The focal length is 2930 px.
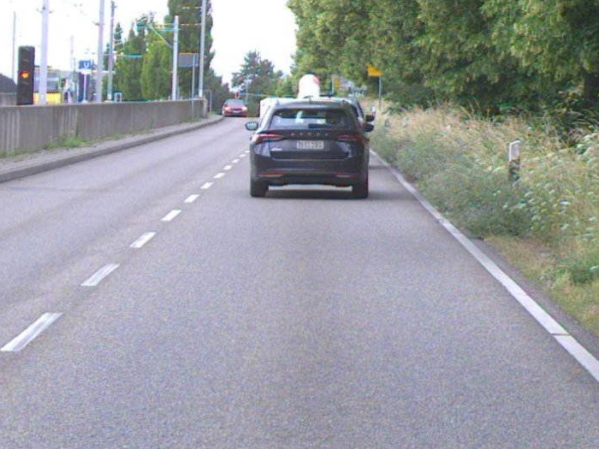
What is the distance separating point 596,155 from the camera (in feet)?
122

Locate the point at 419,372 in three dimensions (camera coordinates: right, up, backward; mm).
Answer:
(672, -821, -16356)

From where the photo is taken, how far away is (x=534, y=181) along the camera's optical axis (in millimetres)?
33200

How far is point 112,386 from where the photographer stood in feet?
50.9

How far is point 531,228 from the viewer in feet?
102

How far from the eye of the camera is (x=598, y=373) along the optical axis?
16.4 m

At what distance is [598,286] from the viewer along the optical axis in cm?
2337

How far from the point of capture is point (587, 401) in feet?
49.4

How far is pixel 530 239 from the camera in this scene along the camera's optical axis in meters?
30.0

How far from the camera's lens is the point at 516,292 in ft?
75.2
